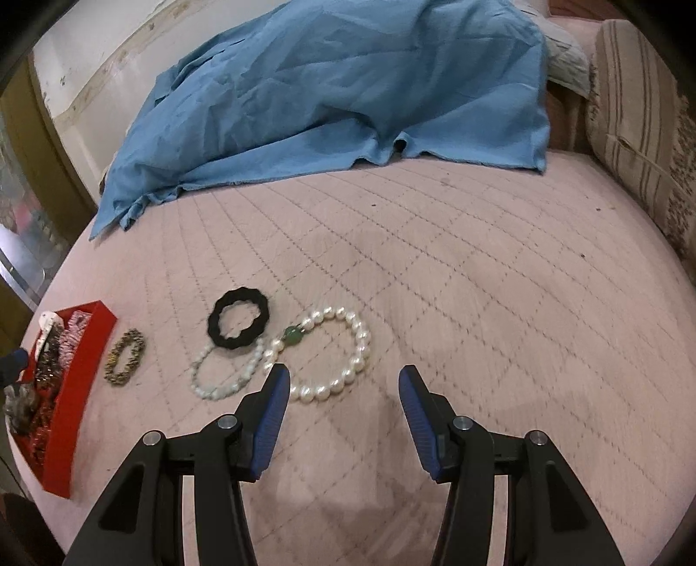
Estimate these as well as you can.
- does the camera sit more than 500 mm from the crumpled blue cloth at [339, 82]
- no
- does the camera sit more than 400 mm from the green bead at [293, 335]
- no
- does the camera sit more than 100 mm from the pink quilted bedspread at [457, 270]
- yes
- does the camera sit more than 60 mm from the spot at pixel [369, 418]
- yes
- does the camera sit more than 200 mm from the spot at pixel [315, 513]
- no
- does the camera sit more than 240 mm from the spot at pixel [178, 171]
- yes
